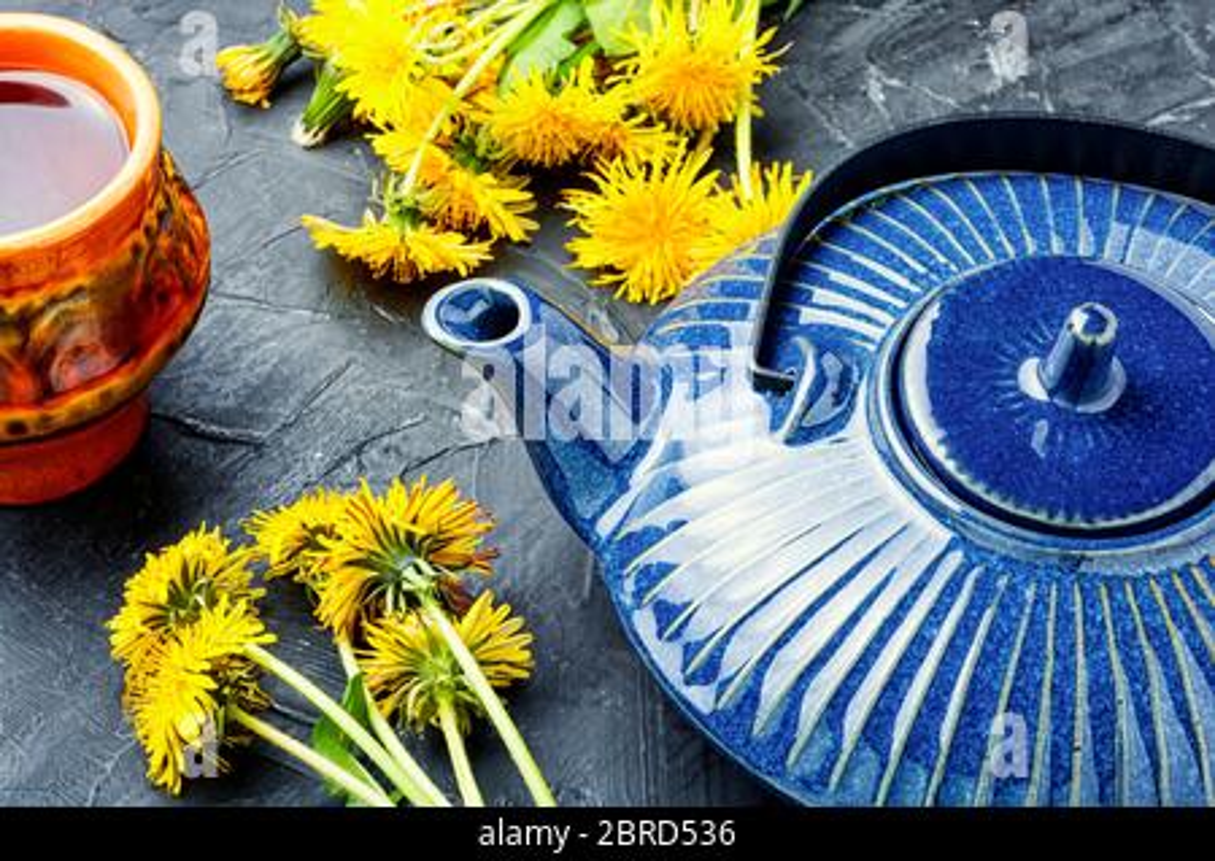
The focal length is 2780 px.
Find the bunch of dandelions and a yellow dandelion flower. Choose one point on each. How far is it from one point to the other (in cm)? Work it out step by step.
Bunch of dandelions: at (368, 622), depth: about 65.0 cm
Yellow dandelion flower: at (198, 692), depth: about 62.6 cm
Difference across the image: about 3.9 cm
Depth difference = 65.0 - 62.6 = 2.4 cm
Total distance = sqrt(difference across the image^2 + depth difference^2) = sqrt(3.9^2 + 2.4^2) = 4.6 cm
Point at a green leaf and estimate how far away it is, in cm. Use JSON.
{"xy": [341, 743], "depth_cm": 63.3}
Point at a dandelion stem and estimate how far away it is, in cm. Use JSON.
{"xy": [492, 705], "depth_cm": 62.6}
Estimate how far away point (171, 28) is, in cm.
82.3
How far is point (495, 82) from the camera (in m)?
0.768
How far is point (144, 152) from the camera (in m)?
0.640
